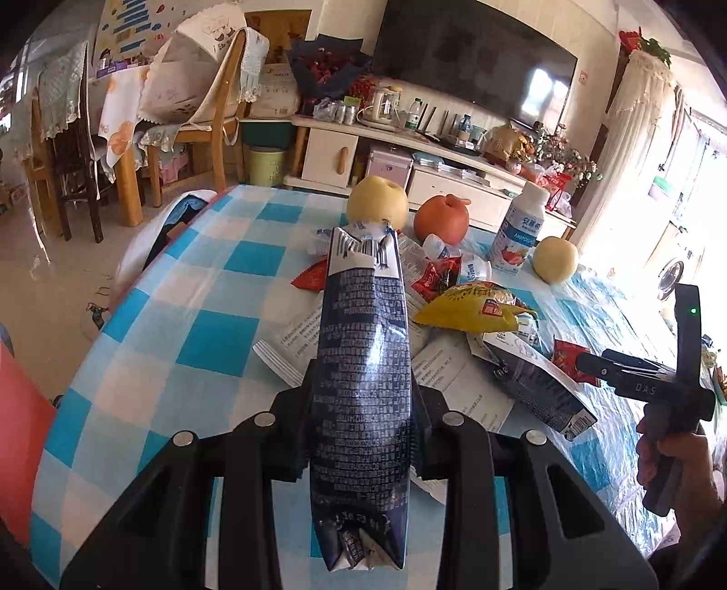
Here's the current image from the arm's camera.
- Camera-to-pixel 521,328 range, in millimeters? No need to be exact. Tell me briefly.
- Along the camera's viewing axis, pixel 521,328 is 250 mm out.
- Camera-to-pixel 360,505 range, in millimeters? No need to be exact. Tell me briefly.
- Along the camera's viewing axis, pixel 360,505 is 71 mm out.
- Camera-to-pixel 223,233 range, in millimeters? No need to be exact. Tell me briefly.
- Along the camera's viewing axis, pixel 223,233 is 302 mm out.
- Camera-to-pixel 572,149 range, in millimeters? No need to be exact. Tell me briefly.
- Along the camera's viewing axis, pixel 572,149 is 1279 mm out.
